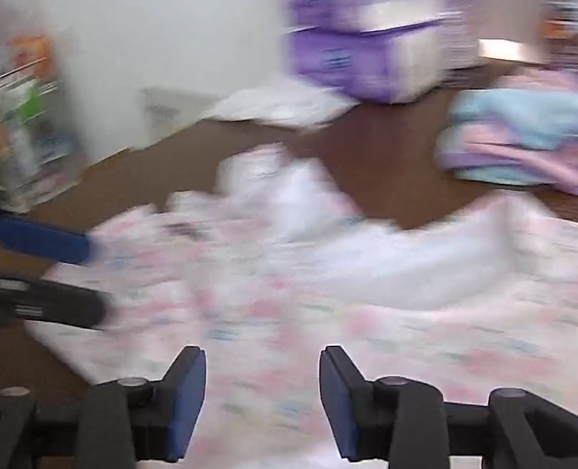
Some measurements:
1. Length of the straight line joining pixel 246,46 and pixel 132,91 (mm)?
approx. 531 mm
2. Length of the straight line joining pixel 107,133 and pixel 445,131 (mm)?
approx. 1405 mm
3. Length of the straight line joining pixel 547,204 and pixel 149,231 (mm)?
approx. 262 mm
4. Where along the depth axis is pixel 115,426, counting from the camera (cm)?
approx. 7.6 cm
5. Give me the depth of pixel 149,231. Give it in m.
approx. 0.328 m
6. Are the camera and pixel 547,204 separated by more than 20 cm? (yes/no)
yes
